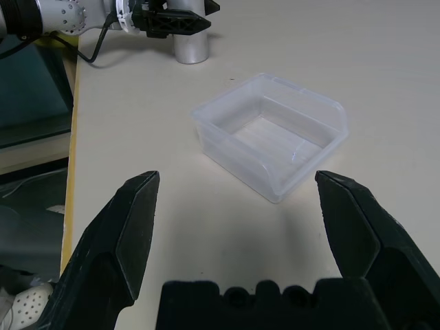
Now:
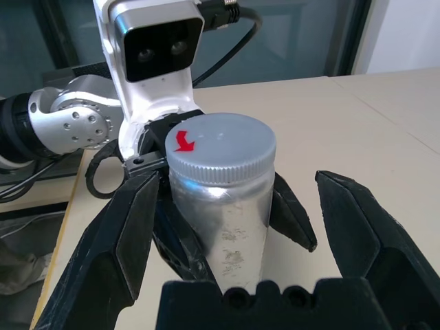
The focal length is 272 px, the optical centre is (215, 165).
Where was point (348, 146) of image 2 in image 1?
[325, 21]
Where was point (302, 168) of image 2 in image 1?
[283, 39]
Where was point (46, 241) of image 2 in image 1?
[40, 199]
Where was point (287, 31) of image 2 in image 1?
out of view
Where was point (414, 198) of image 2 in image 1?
[389, 44]
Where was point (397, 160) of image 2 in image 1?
[371, 24]
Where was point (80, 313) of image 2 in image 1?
on the gripper
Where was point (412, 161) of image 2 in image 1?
[385, 22]
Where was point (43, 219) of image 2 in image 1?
[32, 180]
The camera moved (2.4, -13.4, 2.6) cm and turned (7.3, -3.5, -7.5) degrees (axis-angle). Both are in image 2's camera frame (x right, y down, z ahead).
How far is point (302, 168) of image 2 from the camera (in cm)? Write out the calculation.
Same point in image 1: (283, 39)
Lens distortion: small
Without the rotation = (283, 39) rotated by (-7.3, 3.5, 7.5) degrees = (311, 87)
Parallax in y = 87 - 168 = -81 px
Pixels from centre = 87 - 165 = -78 px
Depth = (focal length × move down - pixels from centre × move ahead) / parallax = (272 × (-13.4) - (-78) × 2.6) / (-81) = (-3644.8 - (-202.8)) / (-81) = -3442 / (-81) = 42.5 cm
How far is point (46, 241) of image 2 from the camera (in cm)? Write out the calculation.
Same point in image 1: (40, 199)
Lens distortion: small
Without the rotation = (40, 199) rotated by (-7.3, 3.5, 7.5) degrees = (55, 211)
Parallax in y = 211 - 241 = -30 px
Pixels from centre = 211 - 165 = 46 px
Depth = (focal length × move down - pixels from centre × move ahead) / parallax = (272 × (-13.4) - 46 × 2.6) / (-30) = (-3644.8 - 119.6) / (-30) = -3764.4 / (-30) = 125.5 cm
